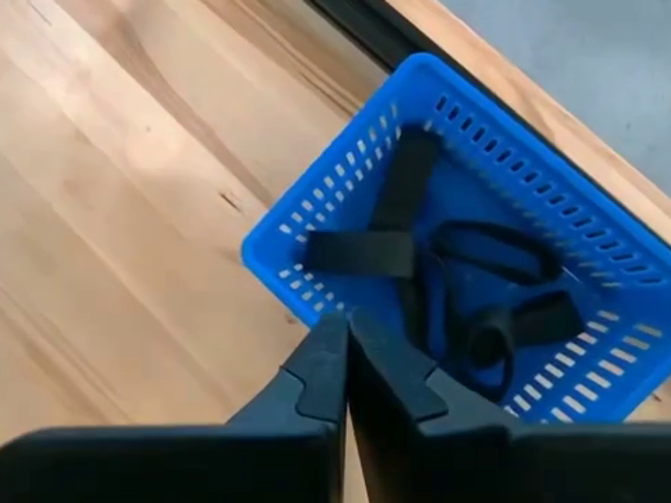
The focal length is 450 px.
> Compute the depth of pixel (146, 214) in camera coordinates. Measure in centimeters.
24.9cm or so.
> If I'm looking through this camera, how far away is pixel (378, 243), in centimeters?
It's 20.3cm away.
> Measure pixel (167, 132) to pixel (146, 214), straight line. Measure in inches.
Best guess: 1.9in.
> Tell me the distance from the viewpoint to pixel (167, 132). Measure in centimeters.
Close to 24.9cm.
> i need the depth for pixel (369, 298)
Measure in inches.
Its depth is about 9.3in.
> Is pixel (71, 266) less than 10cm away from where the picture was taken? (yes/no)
No
